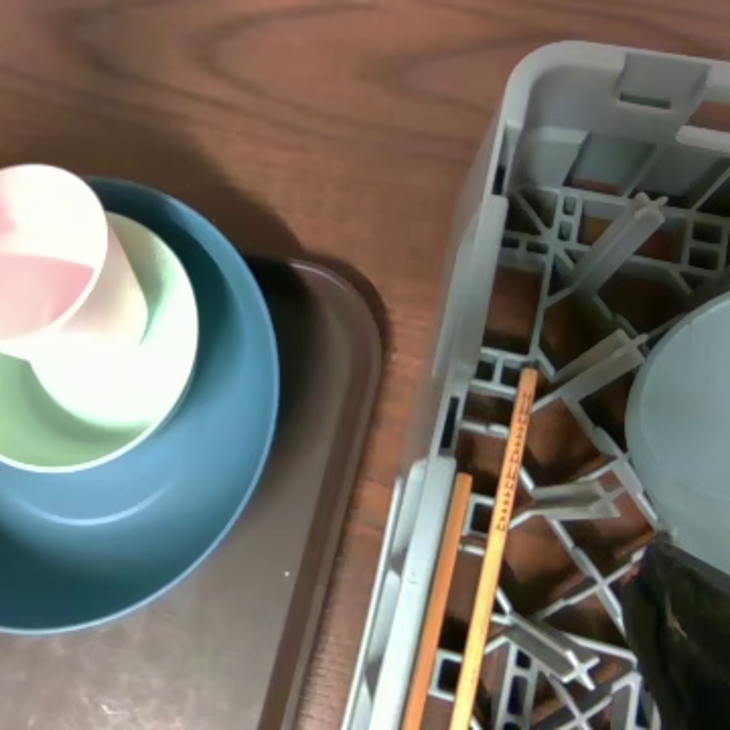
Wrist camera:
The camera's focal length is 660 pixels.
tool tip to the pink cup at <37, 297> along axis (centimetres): 18
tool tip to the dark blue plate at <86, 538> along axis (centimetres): 18
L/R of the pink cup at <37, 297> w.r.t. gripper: left
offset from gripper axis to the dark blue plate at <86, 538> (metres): 0.10 left, 0.13 down
